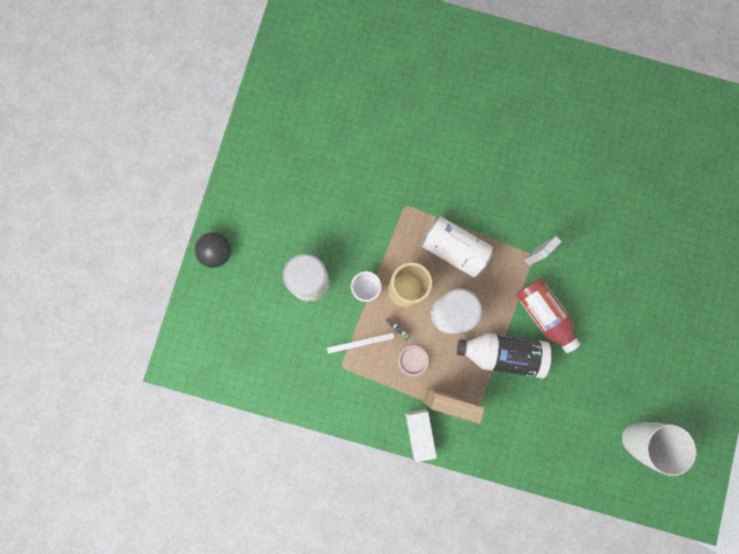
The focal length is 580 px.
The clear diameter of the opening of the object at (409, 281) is 0.06 m.
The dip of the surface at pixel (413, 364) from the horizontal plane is 1°.
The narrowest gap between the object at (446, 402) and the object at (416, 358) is 0.03 m.
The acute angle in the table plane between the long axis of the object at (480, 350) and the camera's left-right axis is 9°.
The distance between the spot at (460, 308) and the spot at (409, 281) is 0.14 m.
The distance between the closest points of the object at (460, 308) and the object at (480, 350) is 0.01 m.
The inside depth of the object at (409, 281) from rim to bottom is 0.12 m.
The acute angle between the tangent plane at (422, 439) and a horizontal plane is 0°.
